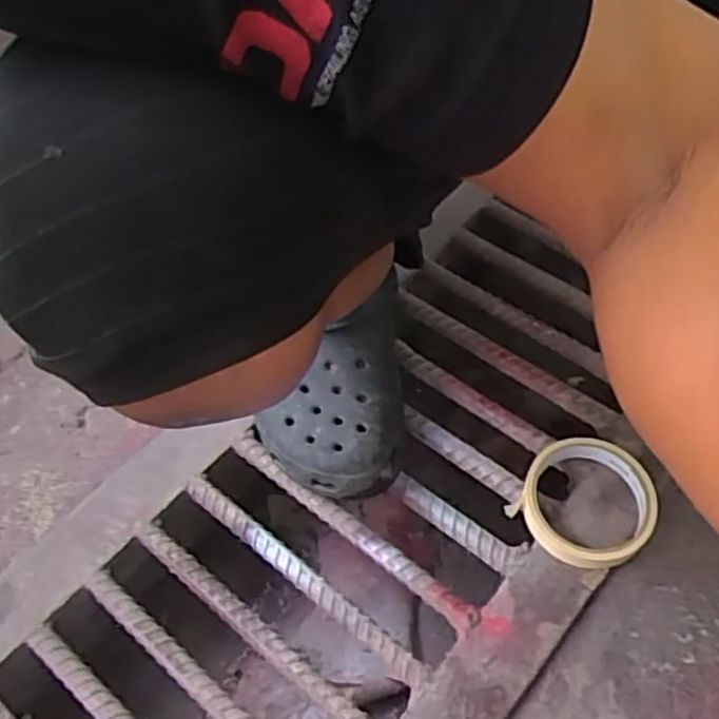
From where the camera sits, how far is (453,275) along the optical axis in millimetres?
674

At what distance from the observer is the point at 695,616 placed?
1.663 feet

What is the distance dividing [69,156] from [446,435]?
0.431 m

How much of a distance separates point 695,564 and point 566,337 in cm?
20.3

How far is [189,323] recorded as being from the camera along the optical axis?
202 millimetres

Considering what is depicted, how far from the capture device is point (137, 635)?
509 mm

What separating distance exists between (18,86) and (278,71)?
0.069 metres

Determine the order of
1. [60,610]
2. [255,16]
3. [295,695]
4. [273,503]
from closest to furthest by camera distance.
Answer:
[255,16] < [60,610] < [295,695] < [273,503]

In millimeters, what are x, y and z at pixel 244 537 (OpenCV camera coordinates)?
(-84, 129, 546)

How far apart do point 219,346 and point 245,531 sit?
0.368 meters

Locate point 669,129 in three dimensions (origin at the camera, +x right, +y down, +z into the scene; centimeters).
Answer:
(8.3, -6.2, 20.2)

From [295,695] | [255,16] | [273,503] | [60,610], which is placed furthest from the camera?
[273,503]

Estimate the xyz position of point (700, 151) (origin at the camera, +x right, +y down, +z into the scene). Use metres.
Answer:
(0.091, -0.056, 0.201)

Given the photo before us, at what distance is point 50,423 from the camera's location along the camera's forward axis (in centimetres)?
61.0

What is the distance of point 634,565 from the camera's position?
1.716ft

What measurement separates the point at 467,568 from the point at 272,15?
56.4 centimetres

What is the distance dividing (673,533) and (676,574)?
31 millimetres

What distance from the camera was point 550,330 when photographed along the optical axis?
64.1cm

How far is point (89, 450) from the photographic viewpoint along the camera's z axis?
598mm

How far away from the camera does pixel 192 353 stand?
0.680 ft

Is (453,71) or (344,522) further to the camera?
(344,522)

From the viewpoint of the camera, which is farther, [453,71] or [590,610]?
[590,610]
